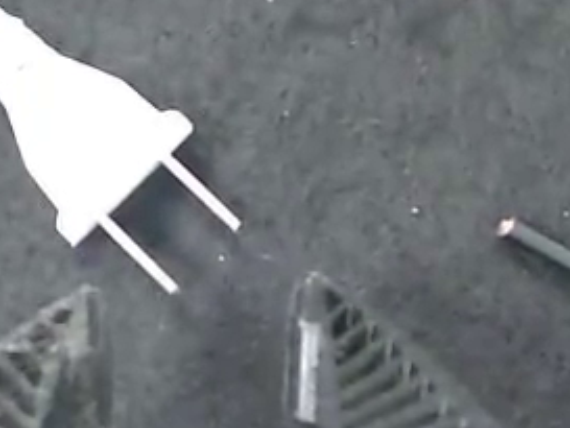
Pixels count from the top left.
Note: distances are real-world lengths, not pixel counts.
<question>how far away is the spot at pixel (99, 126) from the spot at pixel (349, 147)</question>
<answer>3.8 cm.</answer>
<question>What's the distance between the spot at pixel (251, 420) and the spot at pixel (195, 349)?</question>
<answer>1.3 cm.</answer>
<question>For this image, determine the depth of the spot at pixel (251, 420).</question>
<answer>14.2 cm.</answer>
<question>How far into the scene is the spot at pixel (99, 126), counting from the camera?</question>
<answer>13.4 cm.</answer>
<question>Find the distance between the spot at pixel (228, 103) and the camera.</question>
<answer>14.5 cm.</answer>
